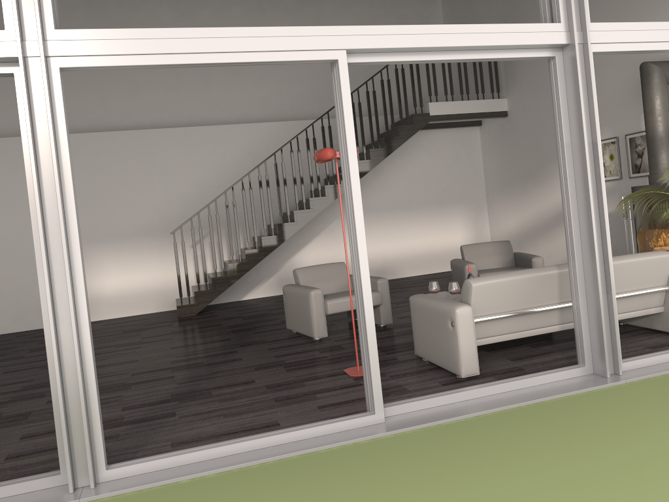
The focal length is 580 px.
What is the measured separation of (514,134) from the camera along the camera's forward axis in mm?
10078

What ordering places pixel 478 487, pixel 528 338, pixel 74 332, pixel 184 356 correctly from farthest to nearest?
pixel 184 356
pixel 528 338
pixel 74 332
pixel 478 487

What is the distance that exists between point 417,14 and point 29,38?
1017cm

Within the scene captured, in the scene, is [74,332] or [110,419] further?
[110,419]

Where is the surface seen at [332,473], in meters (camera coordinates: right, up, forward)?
(-0.01, -1.21, 2.86)

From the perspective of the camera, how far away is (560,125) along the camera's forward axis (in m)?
3.89

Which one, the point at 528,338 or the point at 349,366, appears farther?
the point at 528,338

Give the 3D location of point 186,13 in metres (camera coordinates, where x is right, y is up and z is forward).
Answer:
(-2.72, 3.96, 10.65)

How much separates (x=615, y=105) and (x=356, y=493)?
6947mm

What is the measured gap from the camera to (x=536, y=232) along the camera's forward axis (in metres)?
9.78

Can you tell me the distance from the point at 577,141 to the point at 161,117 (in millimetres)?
8324

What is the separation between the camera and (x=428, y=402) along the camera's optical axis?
3580 millimetres

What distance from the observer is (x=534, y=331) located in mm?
4405

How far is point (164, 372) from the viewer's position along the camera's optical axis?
5.30m

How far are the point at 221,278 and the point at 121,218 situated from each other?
6.71 feet

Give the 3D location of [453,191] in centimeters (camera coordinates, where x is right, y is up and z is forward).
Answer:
(225, 71, 1100)

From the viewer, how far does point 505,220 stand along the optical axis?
34.9 feet

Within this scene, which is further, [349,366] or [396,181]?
[396,181]

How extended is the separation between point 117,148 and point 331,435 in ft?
24.4

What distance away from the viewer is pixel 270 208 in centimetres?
904

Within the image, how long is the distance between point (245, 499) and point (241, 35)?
2.38 meters

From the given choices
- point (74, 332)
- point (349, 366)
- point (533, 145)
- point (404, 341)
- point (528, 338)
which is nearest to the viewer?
point (74, 332)

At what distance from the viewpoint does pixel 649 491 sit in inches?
93.7
